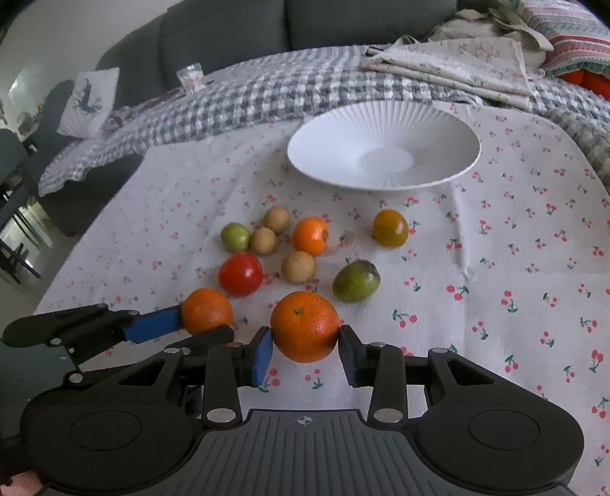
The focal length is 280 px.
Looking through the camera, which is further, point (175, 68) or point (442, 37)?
point (175, 68)

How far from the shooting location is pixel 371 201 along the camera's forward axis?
0.877 feet

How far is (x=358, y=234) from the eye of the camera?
0.245 meters

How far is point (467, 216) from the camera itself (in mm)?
226

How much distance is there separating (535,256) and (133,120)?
104.2cm

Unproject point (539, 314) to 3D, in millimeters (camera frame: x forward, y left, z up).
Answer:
(150, -167, -36)

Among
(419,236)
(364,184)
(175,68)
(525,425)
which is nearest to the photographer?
(525,425)

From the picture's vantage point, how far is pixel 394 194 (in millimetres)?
268

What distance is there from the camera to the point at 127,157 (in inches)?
22.93

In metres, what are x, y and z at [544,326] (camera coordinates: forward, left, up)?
(0.144, -0.167, -0.044)

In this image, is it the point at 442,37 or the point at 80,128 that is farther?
the point at 80,128

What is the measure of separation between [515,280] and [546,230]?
73 mm

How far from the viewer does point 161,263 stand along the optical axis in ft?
0.954

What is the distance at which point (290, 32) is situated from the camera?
28.98 inches

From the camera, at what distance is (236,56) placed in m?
0.800

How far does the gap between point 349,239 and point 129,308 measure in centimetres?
23.8

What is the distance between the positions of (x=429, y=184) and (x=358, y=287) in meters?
0.103
